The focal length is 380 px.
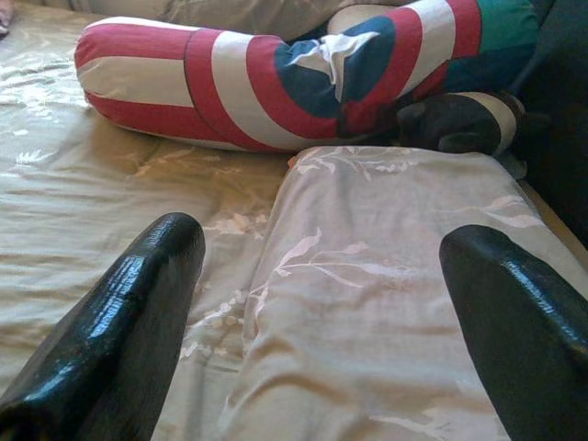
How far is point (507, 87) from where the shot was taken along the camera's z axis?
2.360 ft

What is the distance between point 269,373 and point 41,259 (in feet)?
1.228

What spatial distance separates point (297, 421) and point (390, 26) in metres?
0.626

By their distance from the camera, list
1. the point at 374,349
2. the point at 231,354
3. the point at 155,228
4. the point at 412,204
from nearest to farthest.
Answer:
the point at 155,228
the point at 374,349
the point at 231,354
the point at 412,204

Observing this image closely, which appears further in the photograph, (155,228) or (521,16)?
(521,16)

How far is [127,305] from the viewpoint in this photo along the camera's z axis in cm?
6.2

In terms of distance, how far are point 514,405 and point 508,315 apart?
1.8cm

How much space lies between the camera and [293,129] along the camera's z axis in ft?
2.116

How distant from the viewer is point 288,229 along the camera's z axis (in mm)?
468

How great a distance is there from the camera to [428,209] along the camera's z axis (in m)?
0.487

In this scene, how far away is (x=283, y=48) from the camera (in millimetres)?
638

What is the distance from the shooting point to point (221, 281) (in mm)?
498

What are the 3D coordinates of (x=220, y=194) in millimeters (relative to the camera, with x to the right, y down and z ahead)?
(-129, -44, 641)

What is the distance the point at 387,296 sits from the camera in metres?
0.375

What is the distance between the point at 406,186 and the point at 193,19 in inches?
35.69

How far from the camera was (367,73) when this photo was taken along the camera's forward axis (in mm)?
632

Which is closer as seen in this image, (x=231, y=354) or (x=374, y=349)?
(x=374, y=349)

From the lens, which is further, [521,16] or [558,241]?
[521,16]

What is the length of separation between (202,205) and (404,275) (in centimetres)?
36.0

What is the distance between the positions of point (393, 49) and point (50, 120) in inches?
26.62

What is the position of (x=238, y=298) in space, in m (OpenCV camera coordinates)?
(-0.074, 0.102, 0.480)

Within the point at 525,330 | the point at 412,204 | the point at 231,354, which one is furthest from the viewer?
the point at 412,204

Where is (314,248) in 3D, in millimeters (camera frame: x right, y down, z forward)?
(22, 34, 430)
